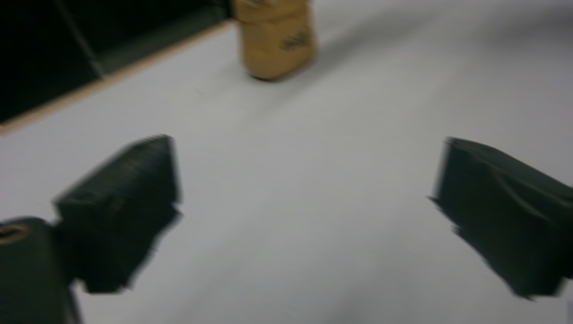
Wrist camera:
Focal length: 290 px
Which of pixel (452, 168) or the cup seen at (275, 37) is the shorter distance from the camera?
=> It's pixel (452, 168).
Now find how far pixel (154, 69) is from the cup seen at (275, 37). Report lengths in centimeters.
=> I get 21.4 cm.
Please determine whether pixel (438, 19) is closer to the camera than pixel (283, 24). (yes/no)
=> no
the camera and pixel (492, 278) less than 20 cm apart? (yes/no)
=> yes
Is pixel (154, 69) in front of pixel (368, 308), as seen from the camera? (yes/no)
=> no
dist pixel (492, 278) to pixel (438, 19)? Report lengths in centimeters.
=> I'd say 33.8 cm.
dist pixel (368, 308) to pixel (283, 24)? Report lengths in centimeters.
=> They're about 25.0 cm apart.
